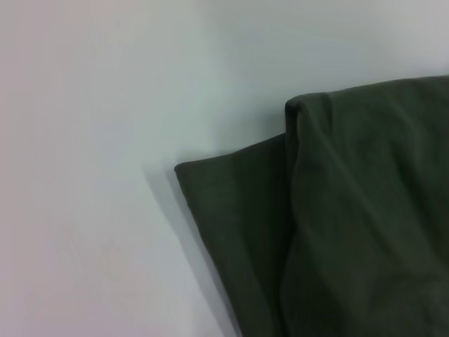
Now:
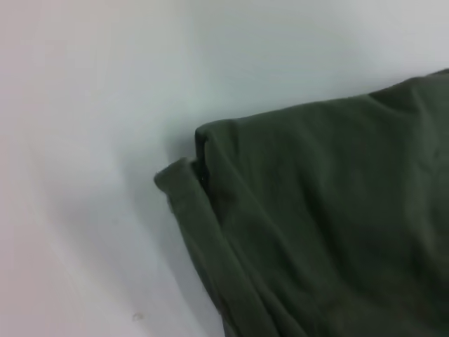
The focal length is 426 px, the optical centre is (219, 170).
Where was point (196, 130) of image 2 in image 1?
[287, 103]
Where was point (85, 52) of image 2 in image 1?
[179, 25]
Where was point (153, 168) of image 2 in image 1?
[243, 138]
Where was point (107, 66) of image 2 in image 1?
[199, 40]
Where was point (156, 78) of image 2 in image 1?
[245, 53]
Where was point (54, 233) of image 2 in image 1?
[151, 194]
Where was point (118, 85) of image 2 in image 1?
[209, 58]
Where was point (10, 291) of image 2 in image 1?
[111, 246]
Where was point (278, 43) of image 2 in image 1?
[363, 24]
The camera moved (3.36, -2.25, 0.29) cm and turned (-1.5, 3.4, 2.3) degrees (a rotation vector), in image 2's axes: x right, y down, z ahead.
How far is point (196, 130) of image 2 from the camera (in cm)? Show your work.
Same point in image 1: (287, 103)
Lens distortion: small
Without the rotation = (287, 103) rotated by (1.5, -3.4, -2.3) degrees = (259, 90)
Shift in x = 259 - 196 = 63 px
Pixels from centre = 259 - 219 = 40 px
Depth = (focal length × move right - pixels from centre × move ahead) / shift = (426 × 3.36 - 40 × 0.29) / 63 = (1431.36 - 11.6) / 63 = 1419.76 / 63 = 22.5 cm
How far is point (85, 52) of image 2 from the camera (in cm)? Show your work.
Same point in image 1: (179, 25)
Lens distortion: small
Without the rotation = (179, 25) rotated by (1.5, -3.4, -2.3) degrees = (147, 14)
Shift in x = 147 - 85 = 62 px
Pixels from centre = 147 - 219 = -72 px
Depth = (focal length × move right - pixels from centre × move ahead) / shift = (426 × 3.36 - (-72) × 0.29) / 62 = (1431.36 - (-20.88)) / 62 = 1452.24 / 62 = 23.4 cm
